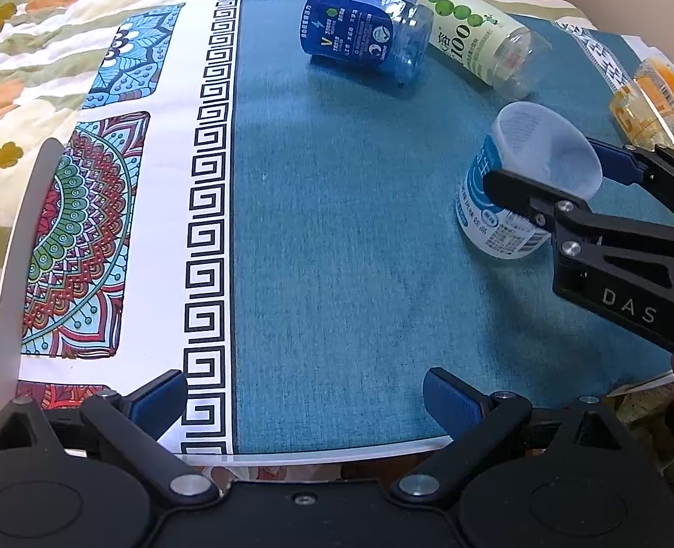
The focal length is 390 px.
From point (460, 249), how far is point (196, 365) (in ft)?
0.533

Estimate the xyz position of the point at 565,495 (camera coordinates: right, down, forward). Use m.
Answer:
(0.042, 0.039, 0.052)

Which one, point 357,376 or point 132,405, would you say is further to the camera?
point 357,376

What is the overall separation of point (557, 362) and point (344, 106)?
0.221 meters

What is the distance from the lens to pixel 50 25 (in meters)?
0.597

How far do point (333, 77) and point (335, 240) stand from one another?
14.3 centimetres

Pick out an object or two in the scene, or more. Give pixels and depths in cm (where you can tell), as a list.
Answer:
- teal mat (339, 246): 21.9 cm
- blue label (476, 182)
- blue cup (360, 31): 23.2 cm
- green-dotted clear cup (485, 36)
- orange cup (646, 102)

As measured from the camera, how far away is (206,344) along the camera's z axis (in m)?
0.192

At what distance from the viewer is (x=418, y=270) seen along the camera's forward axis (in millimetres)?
216

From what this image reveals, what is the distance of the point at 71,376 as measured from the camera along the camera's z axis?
0.170m

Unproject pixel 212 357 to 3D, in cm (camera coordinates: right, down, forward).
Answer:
(-6.4, 4.3, 18.9)

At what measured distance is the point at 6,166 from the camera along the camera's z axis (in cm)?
42.8

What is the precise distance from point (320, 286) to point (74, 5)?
1027 mm

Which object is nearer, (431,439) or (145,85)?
(431,439)

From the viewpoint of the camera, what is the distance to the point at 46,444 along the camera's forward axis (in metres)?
0.059

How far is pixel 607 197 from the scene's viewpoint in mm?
253

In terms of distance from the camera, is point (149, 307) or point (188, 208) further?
point (188, 208)

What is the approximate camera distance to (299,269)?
0.696ft
